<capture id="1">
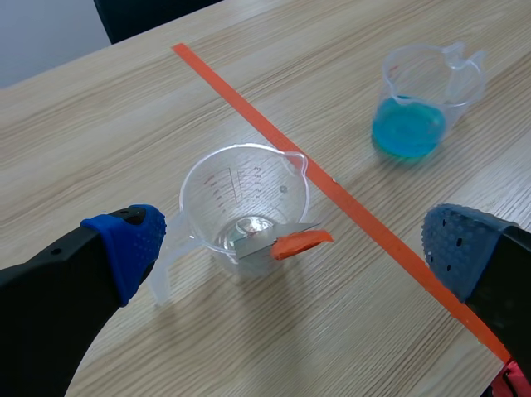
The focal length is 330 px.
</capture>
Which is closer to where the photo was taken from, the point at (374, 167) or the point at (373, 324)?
point at (373, 324)

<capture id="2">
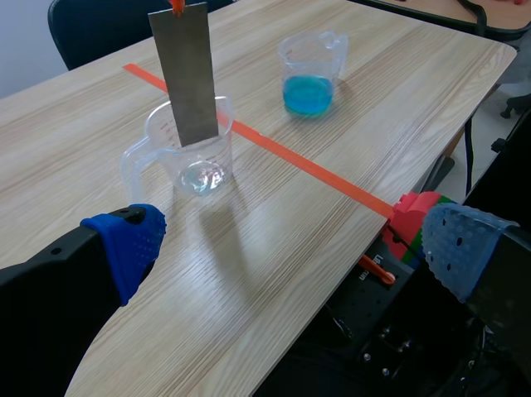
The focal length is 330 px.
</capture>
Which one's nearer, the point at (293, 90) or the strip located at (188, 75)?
strip located at (188, 75)

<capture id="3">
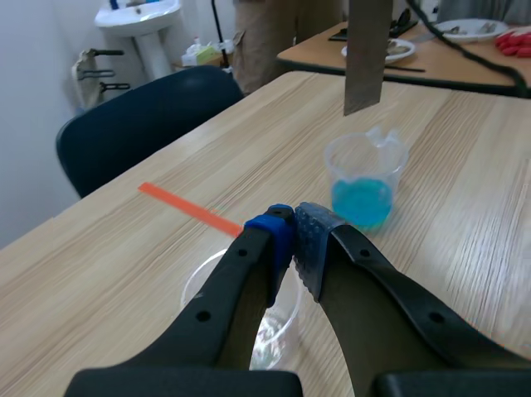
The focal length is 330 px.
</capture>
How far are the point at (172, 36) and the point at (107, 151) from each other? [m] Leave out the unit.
2.034

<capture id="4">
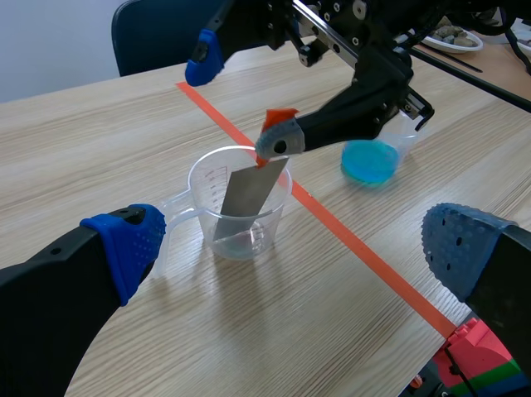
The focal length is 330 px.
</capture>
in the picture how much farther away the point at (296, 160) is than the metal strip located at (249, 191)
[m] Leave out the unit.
0.187

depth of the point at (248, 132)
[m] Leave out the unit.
0.489

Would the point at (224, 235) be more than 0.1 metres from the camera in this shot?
Yep

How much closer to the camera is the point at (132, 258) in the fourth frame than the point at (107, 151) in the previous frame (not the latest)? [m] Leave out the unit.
0.517

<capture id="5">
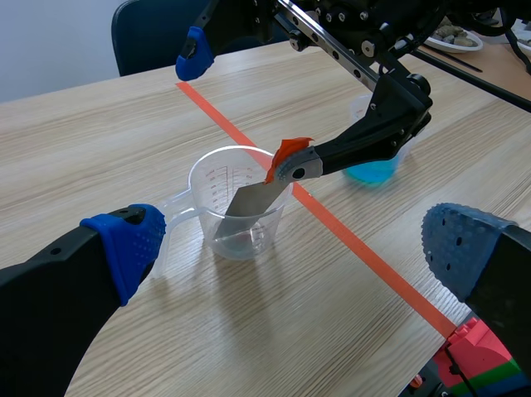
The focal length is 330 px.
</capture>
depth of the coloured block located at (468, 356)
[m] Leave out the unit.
0.274

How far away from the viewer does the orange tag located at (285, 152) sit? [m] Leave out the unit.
0.185

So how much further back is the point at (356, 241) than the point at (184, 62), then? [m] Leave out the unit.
0.155

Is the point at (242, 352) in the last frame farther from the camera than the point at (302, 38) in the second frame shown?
Nope

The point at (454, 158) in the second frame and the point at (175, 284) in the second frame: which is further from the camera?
point at (454, 158) in the second frame

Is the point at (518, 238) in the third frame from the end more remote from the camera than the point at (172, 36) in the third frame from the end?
Nope

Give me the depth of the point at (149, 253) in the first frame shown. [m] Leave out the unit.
0.104

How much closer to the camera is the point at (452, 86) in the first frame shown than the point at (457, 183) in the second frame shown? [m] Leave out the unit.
1.032

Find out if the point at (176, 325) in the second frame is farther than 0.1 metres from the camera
Yep

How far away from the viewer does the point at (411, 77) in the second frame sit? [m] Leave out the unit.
0.556

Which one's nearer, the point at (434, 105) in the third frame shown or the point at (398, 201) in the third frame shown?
point at (398, 201) in the third frame shown

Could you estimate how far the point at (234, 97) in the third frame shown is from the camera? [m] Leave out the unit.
0.770

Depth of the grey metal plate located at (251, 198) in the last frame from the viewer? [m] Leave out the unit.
0.253

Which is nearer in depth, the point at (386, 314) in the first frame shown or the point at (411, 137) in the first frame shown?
point at (386, 314) in the first frame shown

